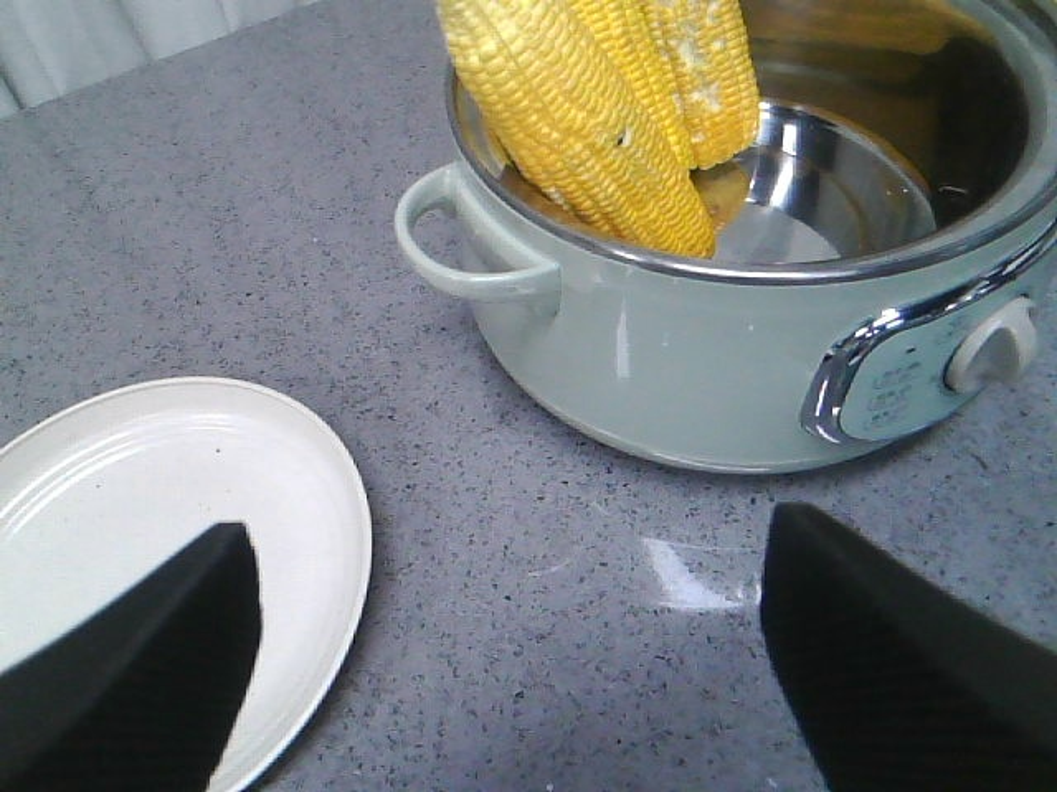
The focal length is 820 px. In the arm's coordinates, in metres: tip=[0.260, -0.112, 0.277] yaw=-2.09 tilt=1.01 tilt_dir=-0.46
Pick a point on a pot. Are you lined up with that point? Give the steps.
Pot: at (876, 281)
Spot straight below the gripper: below the picture
Error right in the picture ~ 0.107 m
Error up in the picture ~ 0.122 m
Picture right, in the arm's axes = (cos(yaw), sin(yaw)) = (cos(-2.09), sin(-2.09)) = (-0.496, -0.868)
Picture up, in the arm's axes = (-sin(yaw), cos(yaw)) = (0.868, -0.496)
Move = error right * picture right + error up * picture up = 0.107 * (-0.496, -0.868) + 0.122 * (0.868, -0.496) = (0.053, -0.153) m
New position = tip + move = (0.260, -0.112) + (0.053, -0.153) = (0.313, -0.265) m
Distance to move = sqrt(0.053**2 + (-0.153)**2) = 0.162 m
Lined up (within 0.02 m)? 0.162 >= 0.02, so no
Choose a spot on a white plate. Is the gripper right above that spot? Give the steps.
White plate: at (123, 477)
Spot straight below the gripper: below the picture
Error right in the picture ~ -0.190 m
Error up in the picture ~ 0.133 m
Picture right, in the arm's axes = (cos(yaw), sin(yaw)) = (cos(-2.09), sin(-2.09)) = (-0.496, -0.868)
Picture up, in the arm's axes = (-sin(yaw), cos(yaw)) = (0.868, -0.496)
Move = error right * picture right + error up * picture up = -0.190 * (-0.496, -0.868) + 0.133 * (0.868, -0.496) = (0.210, 0.099) m
New position = tip + move = (0.260, -0.112) + (0.210, 0.099) = (0.470, -0.013) m
Distance to move = sqrt(0.210**2 + 0.099**2) = 0.232 m
Lined up (within 0.02 m)? 0.232 >= 0.02, so no
